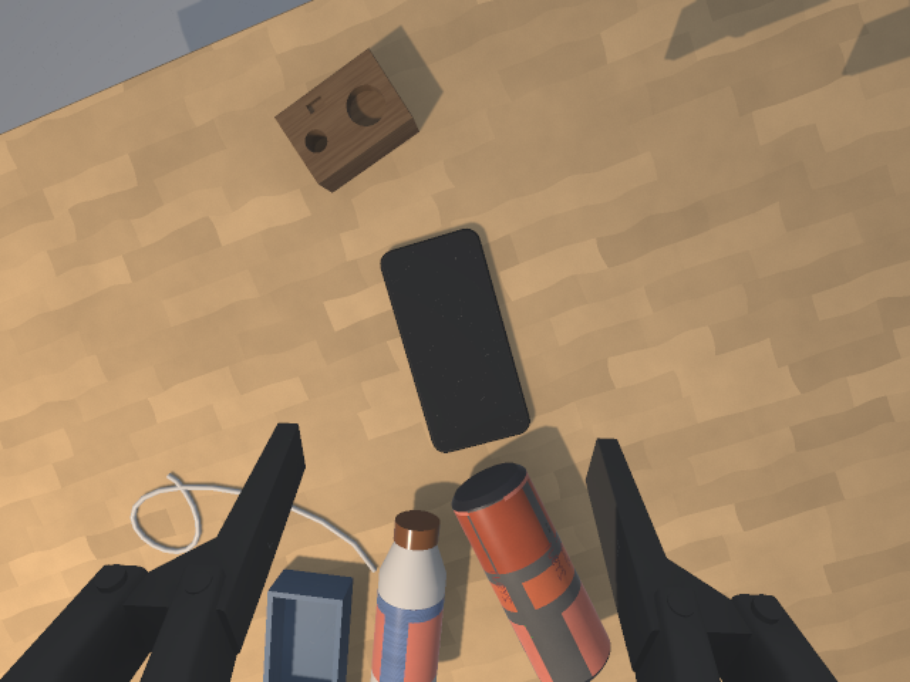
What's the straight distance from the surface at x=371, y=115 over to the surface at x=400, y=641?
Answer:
32.9 centimetres.
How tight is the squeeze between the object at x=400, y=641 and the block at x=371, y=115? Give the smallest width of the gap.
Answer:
21.9 centimetres.
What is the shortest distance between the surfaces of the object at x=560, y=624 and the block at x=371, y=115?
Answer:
21.3 centimetres.
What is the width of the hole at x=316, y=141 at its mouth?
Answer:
1.4 centimetres.
